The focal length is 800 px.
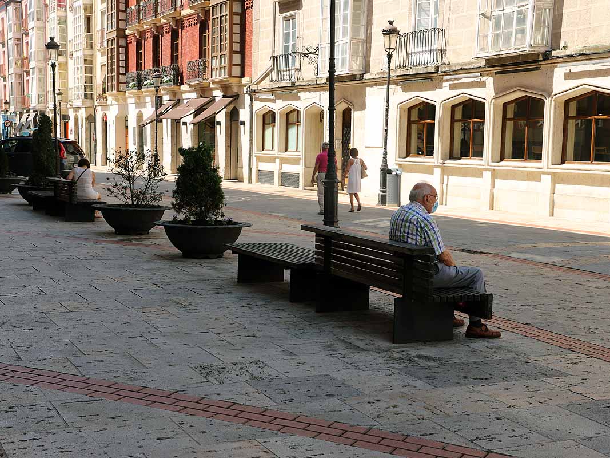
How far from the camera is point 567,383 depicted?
18.3ft

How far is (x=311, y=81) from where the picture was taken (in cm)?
2827

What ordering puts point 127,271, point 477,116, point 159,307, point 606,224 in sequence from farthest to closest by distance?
point 477,116 → point 606,224 → point 127,271 → point 159,307

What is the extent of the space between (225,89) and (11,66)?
51.5 meters

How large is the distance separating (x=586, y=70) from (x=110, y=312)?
554 inches

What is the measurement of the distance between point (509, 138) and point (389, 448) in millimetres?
17882

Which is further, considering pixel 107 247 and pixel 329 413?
pixel 107 247

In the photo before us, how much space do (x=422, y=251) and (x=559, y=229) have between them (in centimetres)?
1082

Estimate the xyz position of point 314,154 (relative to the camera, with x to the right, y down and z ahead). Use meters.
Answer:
(0.34, -2.75, 29.34)

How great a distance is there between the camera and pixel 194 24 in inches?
1478

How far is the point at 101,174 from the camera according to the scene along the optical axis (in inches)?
1516

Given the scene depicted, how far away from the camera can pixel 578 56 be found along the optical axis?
59.3 feet

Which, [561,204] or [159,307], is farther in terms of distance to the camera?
[561,204]

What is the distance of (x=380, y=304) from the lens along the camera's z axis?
8279mm

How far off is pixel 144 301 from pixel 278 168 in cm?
2318

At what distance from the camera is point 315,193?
27.4 metres

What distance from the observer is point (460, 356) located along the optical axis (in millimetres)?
6262

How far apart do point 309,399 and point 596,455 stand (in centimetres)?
174

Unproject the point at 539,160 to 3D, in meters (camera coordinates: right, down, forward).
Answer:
(5.88, -1.72, 20.02)

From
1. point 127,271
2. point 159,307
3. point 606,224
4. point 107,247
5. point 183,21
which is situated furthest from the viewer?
point 183,21

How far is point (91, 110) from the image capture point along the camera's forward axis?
5599 cm

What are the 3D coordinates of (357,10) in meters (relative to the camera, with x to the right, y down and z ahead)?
(1.67, -7.01, 25.61)

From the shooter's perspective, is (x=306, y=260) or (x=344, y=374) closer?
(x=344, y=374)
